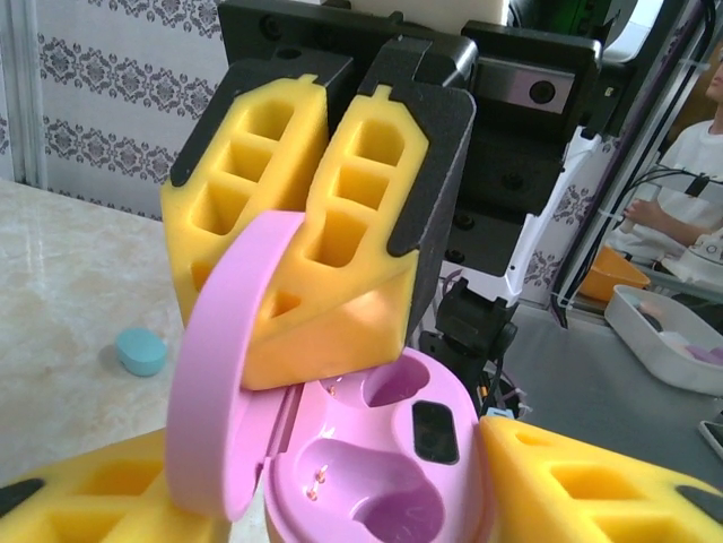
distance camera the light blue earbud near (141, 352)
Answer: 46.0 cm
Find the distance between the charging case near (384, 476) and the camera.
Answer: 7.9 cm
From the camera, how far is the spot at pixel (680, 244)?
Answer: 125.8 cm
closer to camera: the spot at pixel (713, 372) or the spot at pixel (472, 184)?
Answer: the spot at pixel (472, 184)
